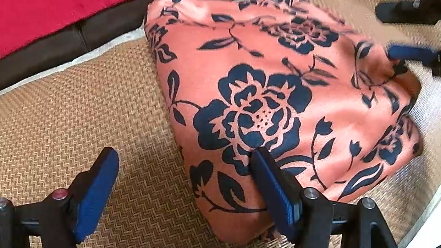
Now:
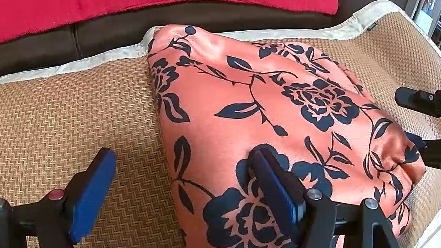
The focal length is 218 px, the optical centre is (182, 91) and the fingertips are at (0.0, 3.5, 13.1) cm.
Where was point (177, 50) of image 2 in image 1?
[166, 16]
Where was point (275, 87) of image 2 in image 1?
[254, 27]
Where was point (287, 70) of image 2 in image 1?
[266, 15]
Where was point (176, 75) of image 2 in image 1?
[165, 31]
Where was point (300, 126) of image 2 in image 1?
[278, 50]
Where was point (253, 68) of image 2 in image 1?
[236, 19]
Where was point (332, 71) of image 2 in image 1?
[311, 10]
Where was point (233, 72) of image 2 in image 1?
[216, 24]
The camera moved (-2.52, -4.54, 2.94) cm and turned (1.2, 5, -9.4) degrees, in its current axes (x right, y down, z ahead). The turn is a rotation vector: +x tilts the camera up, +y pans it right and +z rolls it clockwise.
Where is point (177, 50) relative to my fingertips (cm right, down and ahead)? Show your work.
Match in image 1: (166, 16)
Lens distortion: too large to triangulate
Depth by eye ≈ 23.4 cm
Right of the camera = (x − centre x) × depth / focal length = (177 − 182) × 23.4 / 218 = -0.5 cm
Down from the camera = (y − centre y) × depth / focal length = (50 − 91) × 23.4 / 218 = -4.4 cm
From the fingertips = (right, down, depth) − fingertips = (-0.5, -4.4, 23.4) − (0.0, 3.5, 13.1) = (-0.5, -7.9, 10.3) cm
Between the fingers? no
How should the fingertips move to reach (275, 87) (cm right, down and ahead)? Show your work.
Match in image 1: (254, 27)
Lens distortion: too large to triangulate
Depth by eye ≈ 19.5 cm
Right of the camera ≈ 8.9 cm
Down from the camera ≈ -0.3 cm
From the fingertips = (right, down, depth) − fingertips = (8.9, -0.3, 19.5) − (0.0, 3.5, 13.1) = (8.9, -3.8, 6.4) cm
Between the fingers? no
